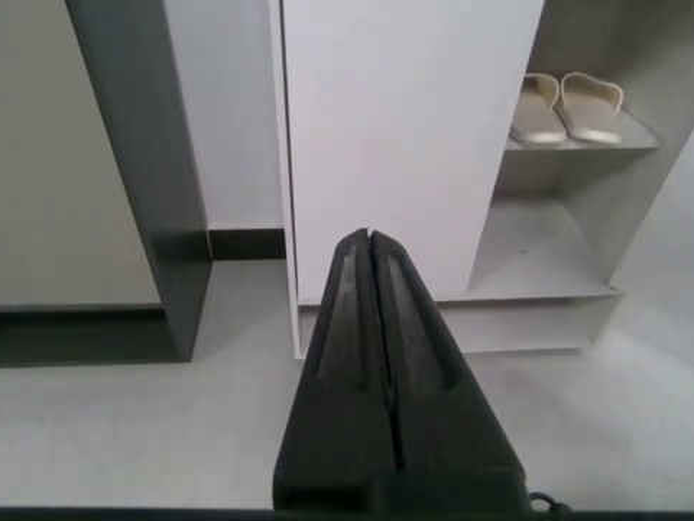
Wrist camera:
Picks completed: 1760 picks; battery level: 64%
Question: What's the distance to pixel (662, 449) from the camera position?
Answer: The depth is 67.3 cm.

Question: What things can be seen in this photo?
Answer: Cabinets, open shelves, slippers, floor, black gripper

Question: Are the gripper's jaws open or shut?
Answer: The gripper's jaws are shut, with the tips together.

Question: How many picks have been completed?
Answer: 1760 picks

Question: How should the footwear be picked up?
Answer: Grip gently by one edge, one at a time

